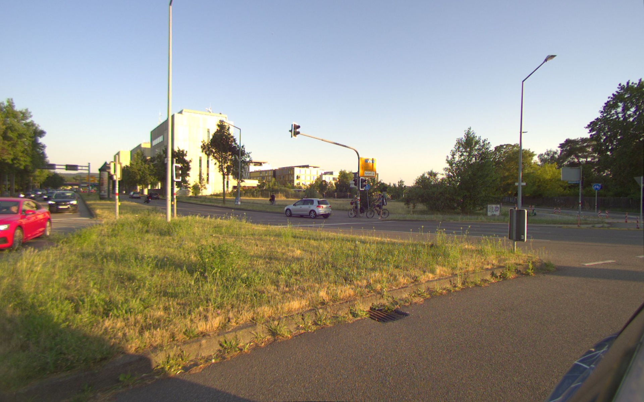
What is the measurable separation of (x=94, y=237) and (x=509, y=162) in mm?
84548

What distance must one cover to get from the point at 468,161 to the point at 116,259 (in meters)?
30.5

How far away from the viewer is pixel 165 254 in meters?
7.04

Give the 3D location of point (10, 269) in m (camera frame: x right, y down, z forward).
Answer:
(-4.82, 1.10, 5.23)

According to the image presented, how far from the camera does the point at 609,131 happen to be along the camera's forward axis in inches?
2112

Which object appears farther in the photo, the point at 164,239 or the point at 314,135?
the point at 314,135

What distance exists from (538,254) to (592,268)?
3.76 feet

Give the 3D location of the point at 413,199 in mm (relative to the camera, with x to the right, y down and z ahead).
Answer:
(8843, 219, 30831)

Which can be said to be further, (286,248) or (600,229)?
(600,229)

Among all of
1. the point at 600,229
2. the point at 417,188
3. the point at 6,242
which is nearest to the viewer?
the point at 6,242

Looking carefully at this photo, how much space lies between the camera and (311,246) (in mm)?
8186

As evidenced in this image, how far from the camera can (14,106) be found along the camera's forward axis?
1836 inches

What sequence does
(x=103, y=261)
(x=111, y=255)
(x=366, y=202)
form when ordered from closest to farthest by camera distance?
(x=103, y=261)
(x=111, y=255)
(x=366, y=202)

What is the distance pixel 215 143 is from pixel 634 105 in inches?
2342

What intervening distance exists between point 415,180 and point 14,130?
171ft

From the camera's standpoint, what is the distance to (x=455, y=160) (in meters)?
32.2

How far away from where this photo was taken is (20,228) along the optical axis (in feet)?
29.9

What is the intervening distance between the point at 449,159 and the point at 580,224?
13.4 m

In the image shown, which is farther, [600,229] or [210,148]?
[210,148]

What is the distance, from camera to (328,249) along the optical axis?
788cm

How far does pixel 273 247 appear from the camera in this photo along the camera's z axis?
26.9ft

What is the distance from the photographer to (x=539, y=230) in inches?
638

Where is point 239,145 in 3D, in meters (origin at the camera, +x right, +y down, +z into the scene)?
(-10.49, -6.72, 44.80)
